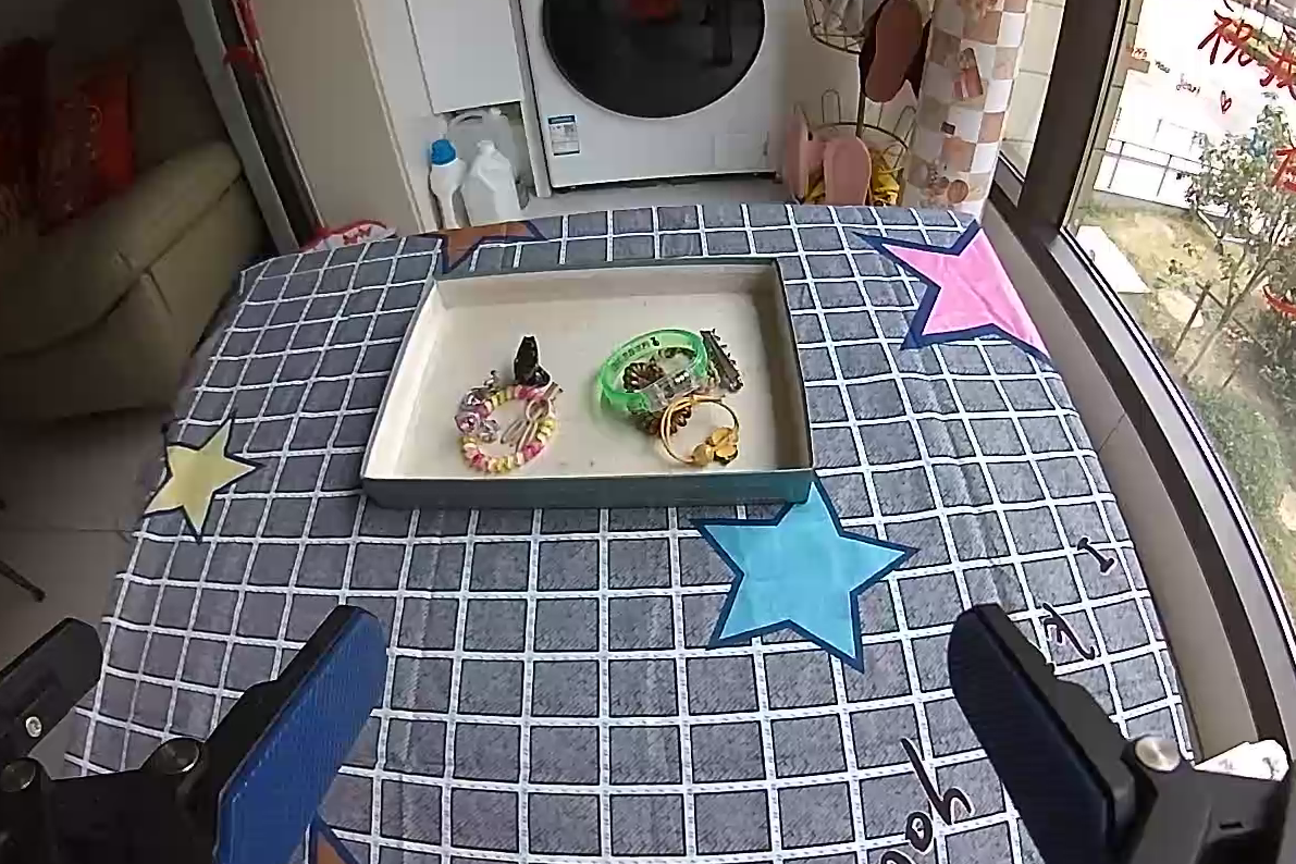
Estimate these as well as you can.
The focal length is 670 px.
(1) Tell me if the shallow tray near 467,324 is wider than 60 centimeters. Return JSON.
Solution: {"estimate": false}
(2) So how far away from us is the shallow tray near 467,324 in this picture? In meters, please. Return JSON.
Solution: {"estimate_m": 0.547}
